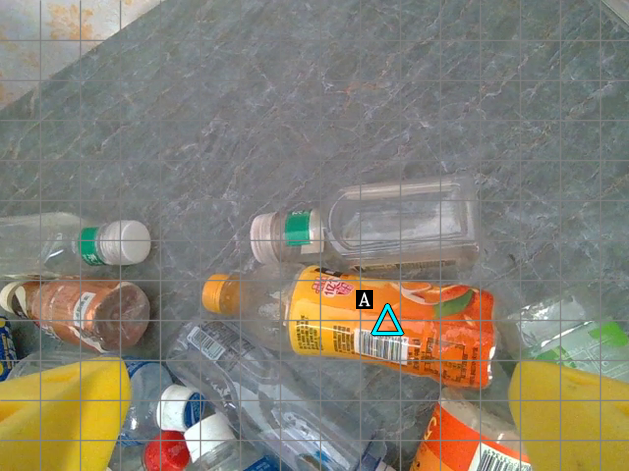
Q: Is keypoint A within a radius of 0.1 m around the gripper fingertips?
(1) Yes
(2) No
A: 2
